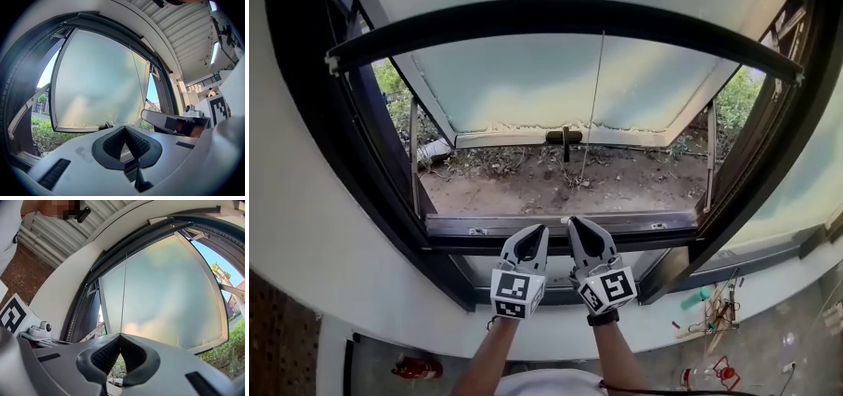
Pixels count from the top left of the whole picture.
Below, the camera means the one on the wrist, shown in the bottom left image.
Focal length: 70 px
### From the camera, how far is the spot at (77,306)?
0.402 meters from the camera.

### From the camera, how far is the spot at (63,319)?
0.349 meters from the camera.

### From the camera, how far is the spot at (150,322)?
0.389 meters from the camera.

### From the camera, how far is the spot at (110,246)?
1.032 meters from the camera.

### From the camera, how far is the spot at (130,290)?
0.500 meters from the camera.

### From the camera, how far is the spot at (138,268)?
0.488 meters from the camera.

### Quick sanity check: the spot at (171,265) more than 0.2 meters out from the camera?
yep

